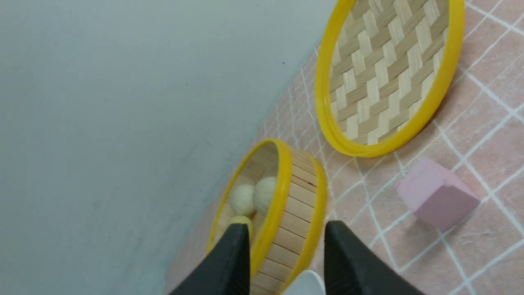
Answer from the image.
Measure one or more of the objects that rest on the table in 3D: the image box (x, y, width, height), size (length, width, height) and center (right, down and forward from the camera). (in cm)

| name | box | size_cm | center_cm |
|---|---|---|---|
| pink block | [396, 157, 84, 74] | [3.6, 3.2, 3.5] | [12.9, 3.4, 26.8] |

